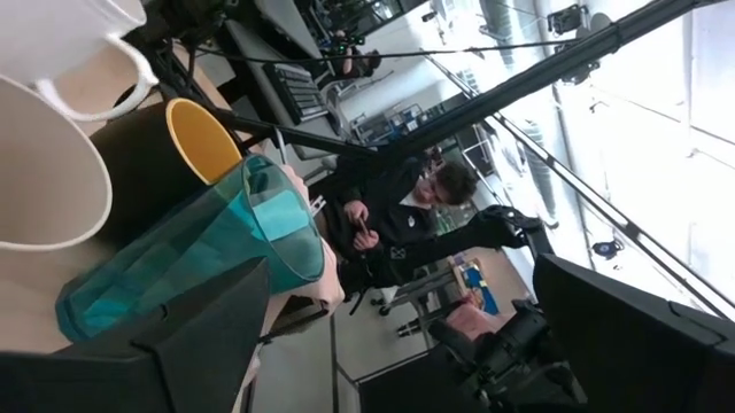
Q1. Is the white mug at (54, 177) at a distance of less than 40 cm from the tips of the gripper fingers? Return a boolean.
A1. True

